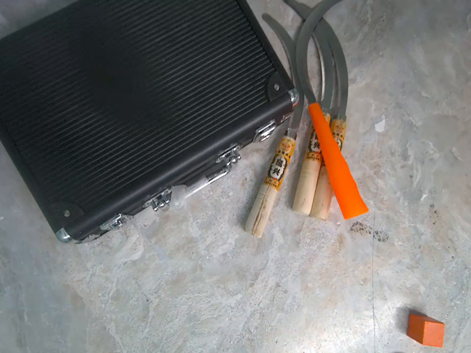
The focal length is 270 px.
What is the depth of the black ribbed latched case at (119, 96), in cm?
27.9
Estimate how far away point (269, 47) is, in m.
0.303
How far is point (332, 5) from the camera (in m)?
0.379
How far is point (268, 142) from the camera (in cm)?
36.4
